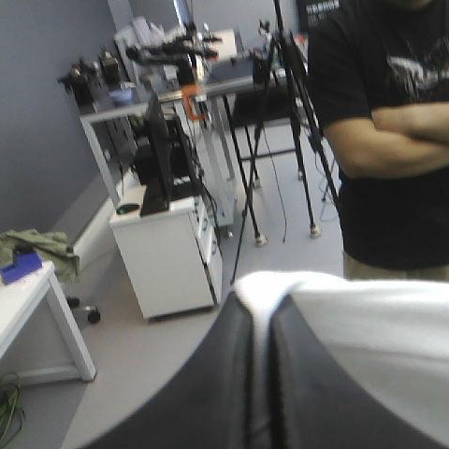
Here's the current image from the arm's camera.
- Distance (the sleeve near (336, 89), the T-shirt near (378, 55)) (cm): 9.1
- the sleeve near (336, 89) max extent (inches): 6.9
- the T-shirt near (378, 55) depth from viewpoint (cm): 80.2
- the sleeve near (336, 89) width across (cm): 8.5
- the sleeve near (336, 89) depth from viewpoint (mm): 807
